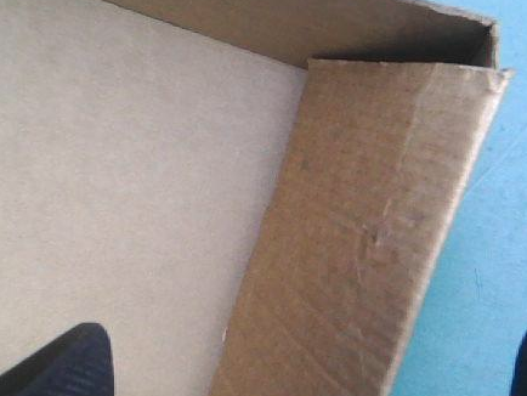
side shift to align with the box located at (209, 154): 0.044 meters to the left.
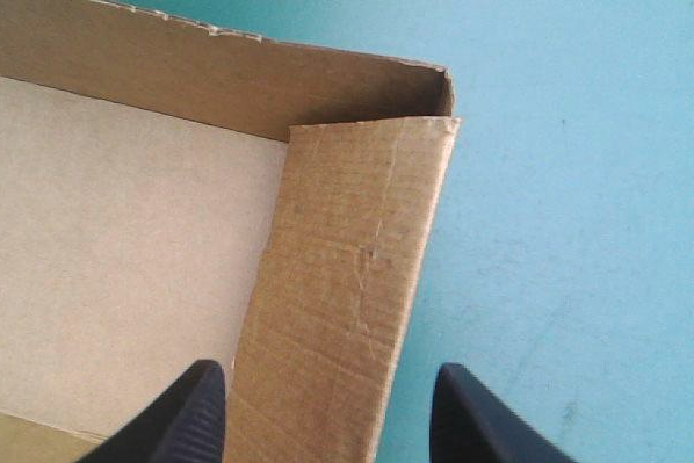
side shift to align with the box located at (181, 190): 0.075 meters to the left.
